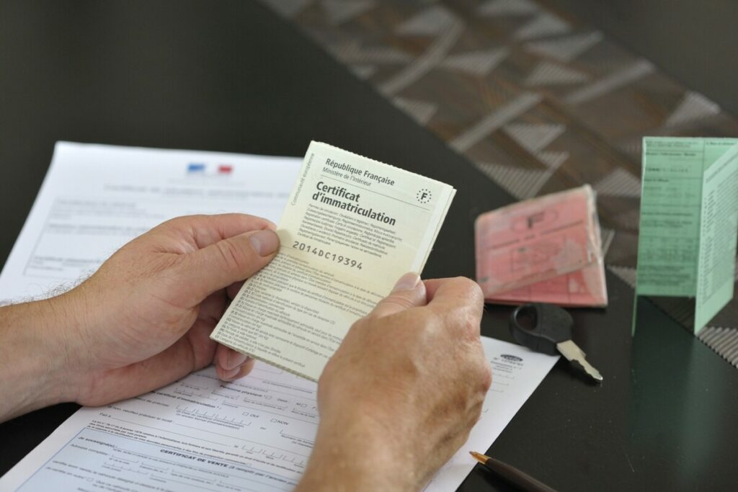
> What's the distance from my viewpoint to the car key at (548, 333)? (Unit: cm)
91.9
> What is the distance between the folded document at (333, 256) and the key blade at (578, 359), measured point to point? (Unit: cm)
18.7
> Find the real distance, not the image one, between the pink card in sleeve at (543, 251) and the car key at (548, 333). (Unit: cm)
8.4
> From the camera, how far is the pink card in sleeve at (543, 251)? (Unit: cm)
98.1
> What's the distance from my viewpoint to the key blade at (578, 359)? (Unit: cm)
90.3
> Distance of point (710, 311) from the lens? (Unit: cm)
94.2
